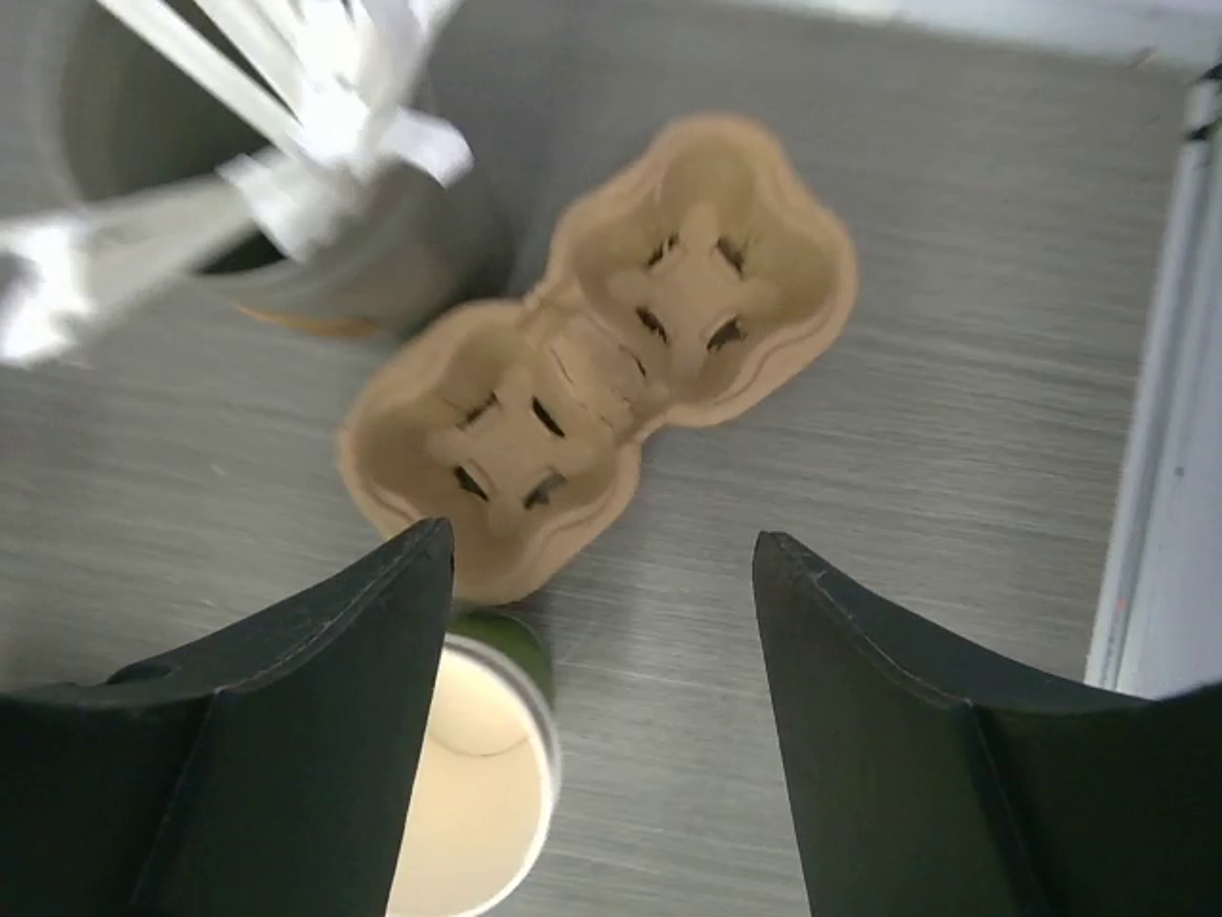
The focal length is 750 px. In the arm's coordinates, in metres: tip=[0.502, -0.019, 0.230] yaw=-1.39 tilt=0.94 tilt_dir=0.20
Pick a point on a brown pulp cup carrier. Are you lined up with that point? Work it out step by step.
Brown pulp cup carrier: pixel (697, 281)
Spot straight below the gripper: (610, 529)
Error right in the image ≈ 0.036 m
Error up in the image ≈ 0.106 m
Image right, in the arm's axes = (cos(yaw), sin(yaw)) = (cos(-1.39), sin(-1.39)) = (0.180, -0.984)
Image up, in the arm's axes = (-sin(yaw), cos(yaw)) = (0.984, 0.180)
Move = error right × image right + error up × image up = 0.036 × (0.180, -0.984) + 0.106 × (0.984, 0.180) = (0.111, -0.016) m
Target = tip + move = (0.502, -0.019) + (0.111, -0.016) = (0.613, -0.035) m
Distance to move = √(0.111² + (-0.016)²) = 0.112 m
Lined up (within 0.02 m)? 0.112 ≥ 0.02, so no
